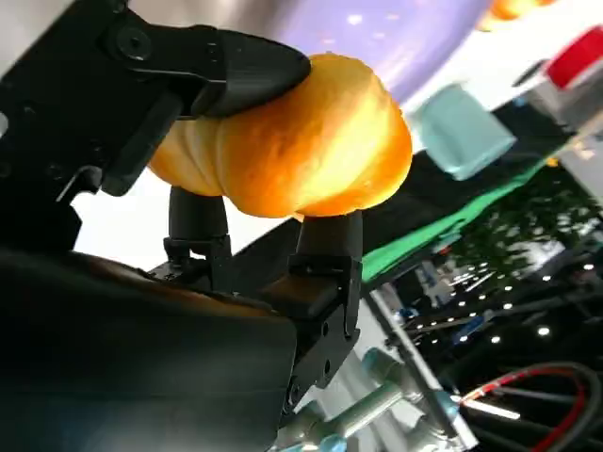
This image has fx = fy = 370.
[request] If you stretched a string from the point at column 532, row 399 straight to the point at column 554, row 371, how long would it be, in feet? Format: JSON
[reply] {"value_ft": 1.4}
[request] If I drew a straight line from the point at column 536, row 121 to the point at column 116, row 211, how long would it be, in feet? Format: JSON
[reply] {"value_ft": 3.5}
[request] How far from the camera would you say the point at column 497, row 319 is, in feet? Format: JSON
[reply] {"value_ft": 14.6}
[request] I want the depth gap: how far behind the point at column 116, row 211 is the point at column 554, row 371, in feet? Format: JSON
[reply] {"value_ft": 12.1}
[request] How much is the distance from the point at column 556, row 201 to the point at column 497, row 319, in feet? Format: JSON
[reply] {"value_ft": 5.7}
[request] camera to the point at column 532, row 399 distance pls
I need it in feet. Format: JSON
[reply] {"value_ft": 13.5}
